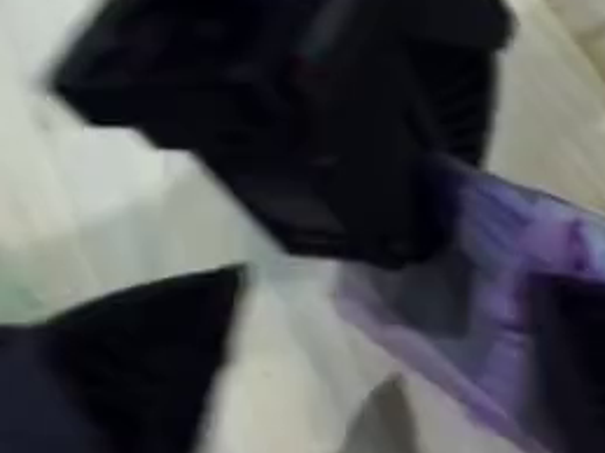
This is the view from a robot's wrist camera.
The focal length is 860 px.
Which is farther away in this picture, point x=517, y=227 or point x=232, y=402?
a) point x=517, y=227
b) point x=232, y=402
b) point x=232, y=402

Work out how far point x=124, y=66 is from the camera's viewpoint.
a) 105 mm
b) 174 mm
b) 174 mm

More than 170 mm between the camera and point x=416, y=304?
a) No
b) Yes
b) Yes

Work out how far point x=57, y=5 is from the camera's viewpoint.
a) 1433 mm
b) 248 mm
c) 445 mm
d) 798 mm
c) 445 mm

